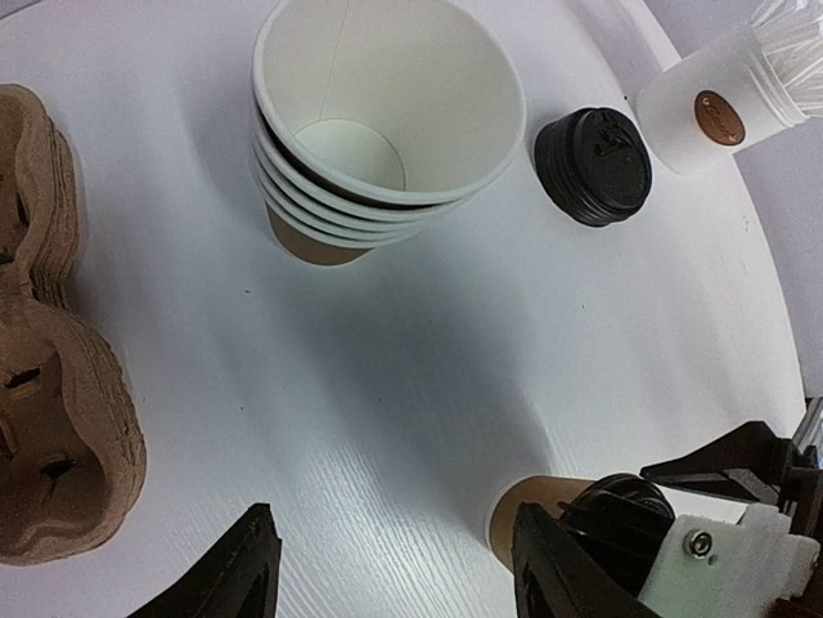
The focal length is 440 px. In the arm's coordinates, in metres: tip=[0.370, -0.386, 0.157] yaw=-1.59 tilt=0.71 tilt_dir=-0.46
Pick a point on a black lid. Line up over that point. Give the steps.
Black lid: at (593, 164)
Going straight down, the gripper lands at: (307, 445)
Offset right in the image ≈ 0.182 m
Offset up in the image ≈ 0.183 m
Image right, in the arm's axes = (cos(yaw), sin(yaw)) = (cos(-1.59), sin(-1.59)) = (-0.019, -1.000)
Image up, in the arm's axes = (-sin(yaw), cos(yaw)) = (1.000, -0.019)
Move = offset right × image right + offset up × image up = 0.182 × (-0.019, -1.000) + 0.183 × (1.000, -0.019) = (0.180, -0.185) m
New position = tip + move = (0.370, -0.386) + (0.180, -0.185) = (0.550, -0.571) m
Distance to move = √(0.180² + (-0.185)²) = 0.258 m
Lined up already (within 0.02 m)? 0.258 ≥ 0.02, so no
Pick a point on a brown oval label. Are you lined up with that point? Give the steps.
Brown oval label: at (718, 119)
Going straight down, the gripper lands at: (307, 445)
Offset right in the image ≈ 0.310 m
Offset up in the image ≈ 0.243 m
Image right, in the arm's axes = (cos(yaw), sin(yaw)) = (cos(-1.59), sin(-1.59)) = (-0.019, -1.000)
Image up, in the arm's axes = (-sin(yaw), cos(yaw)) = (1.000, -0.019)
Move = offset right × image right + offset up × image up = 0.310 × (-0.019, -1.000) + 0.243 × (1.000, -0.019) = (0.237, -0.315) m
New position = tip + move = (0.370, -0.386) + (0.237, -0.315) = (0.607, -0.701) m
Distance to move = √(0.237² + (-0.315)²) = 0.394 m
Lined up (within 0.02 m)? 0.394 ≥ 0.02, so no
